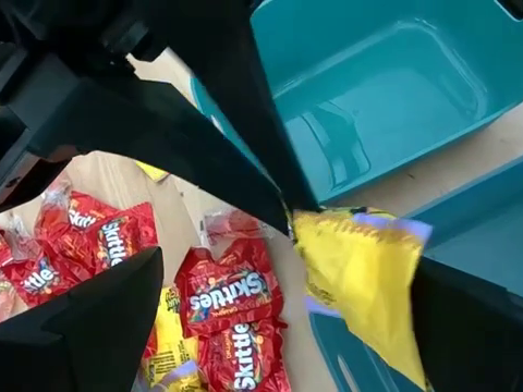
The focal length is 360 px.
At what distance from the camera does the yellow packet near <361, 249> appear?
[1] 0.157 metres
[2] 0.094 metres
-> [2]
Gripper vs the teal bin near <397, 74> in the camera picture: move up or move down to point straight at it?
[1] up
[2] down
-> [1]
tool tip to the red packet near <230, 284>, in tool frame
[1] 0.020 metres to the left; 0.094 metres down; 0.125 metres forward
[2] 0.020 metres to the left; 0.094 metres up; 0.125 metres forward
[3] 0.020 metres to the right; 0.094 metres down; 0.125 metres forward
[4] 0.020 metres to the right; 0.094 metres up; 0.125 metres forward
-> [1]
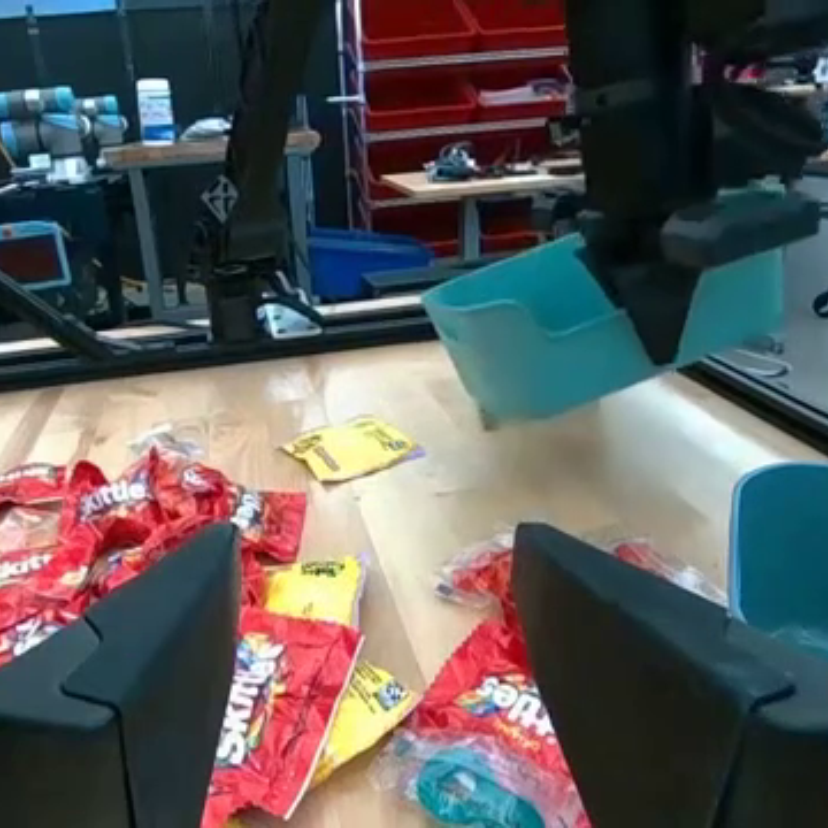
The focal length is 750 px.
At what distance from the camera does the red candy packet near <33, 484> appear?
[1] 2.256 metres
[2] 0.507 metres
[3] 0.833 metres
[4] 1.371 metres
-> [2]
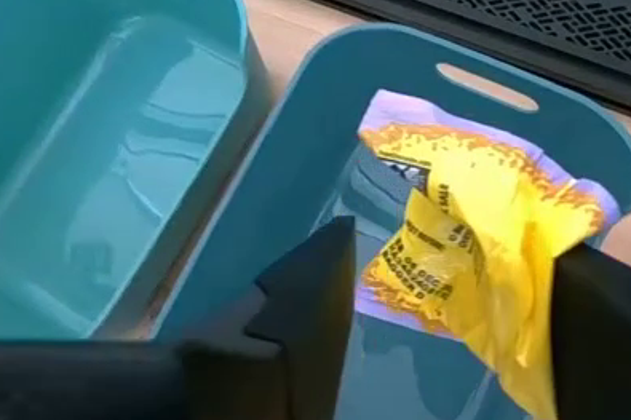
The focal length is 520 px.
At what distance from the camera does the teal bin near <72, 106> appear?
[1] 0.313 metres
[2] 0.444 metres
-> [1]
